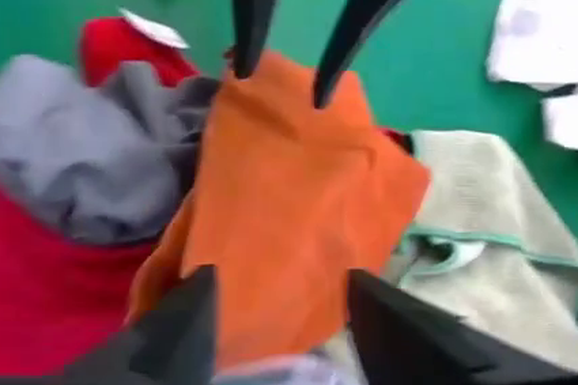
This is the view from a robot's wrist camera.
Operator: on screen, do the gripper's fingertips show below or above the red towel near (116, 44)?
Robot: below
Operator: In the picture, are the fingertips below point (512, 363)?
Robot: no
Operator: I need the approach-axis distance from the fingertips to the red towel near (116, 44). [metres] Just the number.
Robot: 0.26
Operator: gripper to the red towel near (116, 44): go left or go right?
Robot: left
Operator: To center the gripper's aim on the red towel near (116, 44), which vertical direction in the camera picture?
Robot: up
